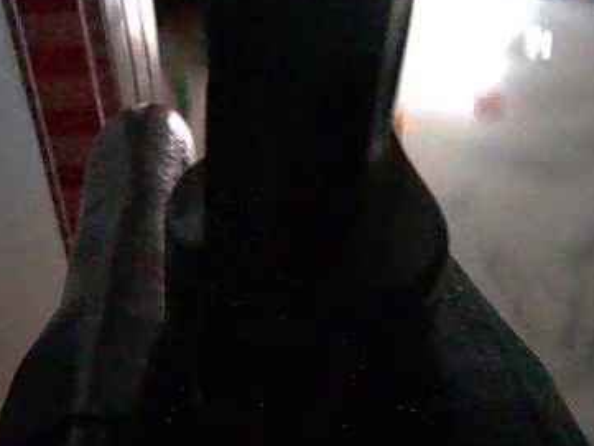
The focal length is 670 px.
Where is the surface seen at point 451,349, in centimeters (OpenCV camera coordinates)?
(1.4, 1.2, 6.5)

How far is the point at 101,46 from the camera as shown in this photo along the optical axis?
0.460 meters

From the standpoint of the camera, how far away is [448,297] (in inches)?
2.73

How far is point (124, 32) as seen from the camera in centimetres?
50.4

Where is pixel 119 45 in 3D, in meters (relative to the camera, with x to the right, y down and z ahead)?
(-0.135, -0.135, 0.491)

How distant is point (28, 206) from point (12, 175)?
0.104ft

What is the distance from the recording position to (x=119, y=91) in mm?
492

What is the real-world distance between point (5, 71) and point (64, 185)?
0.335 feet

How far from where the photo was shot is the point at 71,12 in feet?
1.427

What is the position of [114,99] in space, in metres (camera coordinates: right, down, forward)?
(-0.137, -0.092, 0.487)

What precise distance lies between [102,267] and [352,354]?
0.026 meters

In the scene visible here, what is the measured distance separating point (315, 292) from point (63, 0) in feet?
1.414

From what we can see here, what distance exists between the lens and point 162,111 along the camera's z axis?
95mm

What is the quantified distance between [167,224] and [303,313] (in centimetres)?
1.6

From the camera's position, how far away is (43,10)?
43.1 cm

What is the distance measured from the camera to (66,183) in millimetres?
516

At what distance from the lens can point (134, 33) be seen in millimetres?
542
